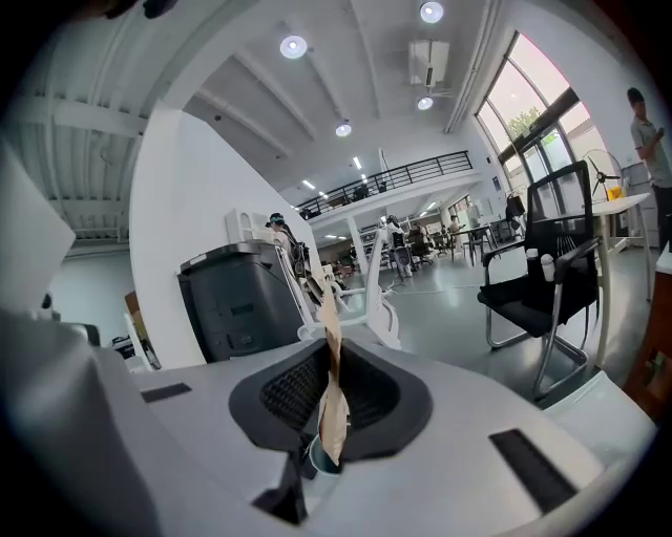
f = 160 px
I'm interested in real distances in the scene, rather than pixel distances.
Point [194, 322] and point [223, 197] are 2.00 m apart.
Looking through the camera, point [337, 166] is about 5.68 m away.
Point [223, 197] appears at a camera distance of 1.96 m.
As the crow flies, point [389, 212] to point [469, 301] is 4.71 m.
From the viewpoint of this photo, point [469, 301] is 1.46 m away.
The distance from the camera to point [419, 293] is 2.33 m.
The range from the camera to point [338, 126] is 4.07 m.
